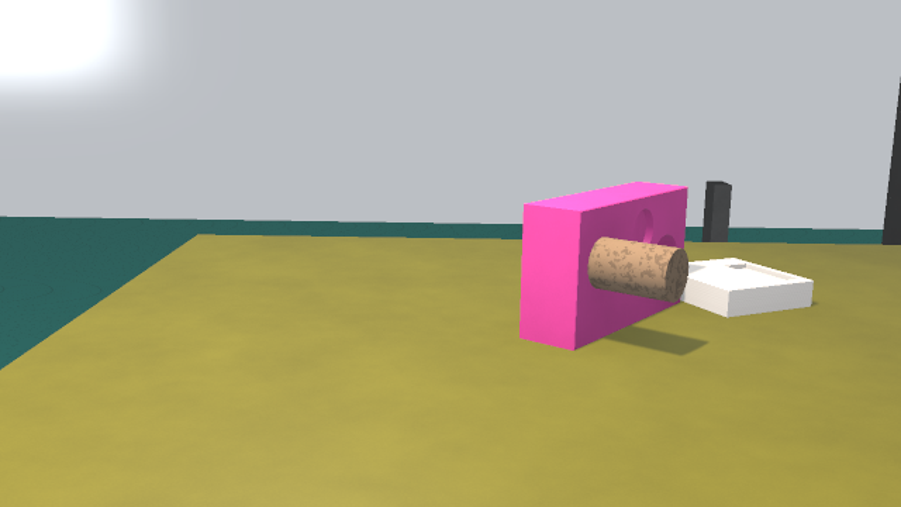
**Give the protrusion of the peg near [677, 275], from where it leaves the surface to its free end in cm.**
4.3

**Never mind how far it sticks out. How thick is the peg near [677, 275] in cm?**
2.8

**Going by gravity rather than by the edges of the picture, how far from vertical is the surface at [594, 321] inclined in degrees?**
0

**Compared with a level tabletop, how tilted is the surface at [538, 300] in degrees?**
90

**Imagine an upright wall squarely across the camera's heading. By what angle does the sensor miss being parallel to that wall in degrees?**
12

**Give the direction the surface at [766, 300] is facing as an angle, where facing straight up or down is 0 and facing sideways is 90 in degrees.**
90

